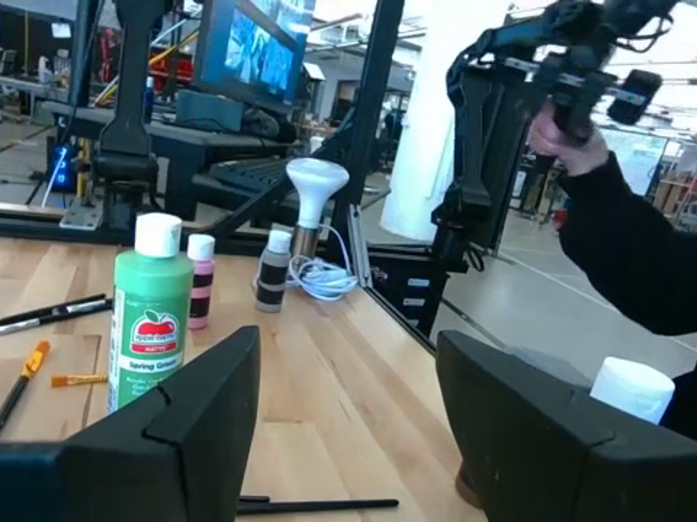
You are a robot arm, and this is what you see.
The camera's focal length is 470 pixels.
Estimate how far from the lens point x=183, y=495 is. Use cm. 5.9 cm
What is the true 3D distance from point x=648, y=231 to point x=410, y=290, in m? 0.516 m
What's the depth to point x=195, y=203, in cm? 77.7 cm
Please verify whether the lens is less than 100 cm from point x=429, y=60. no
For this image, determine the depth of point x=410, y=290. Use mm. 1024 mm
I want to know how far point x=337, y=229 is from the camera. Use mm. 799 mm
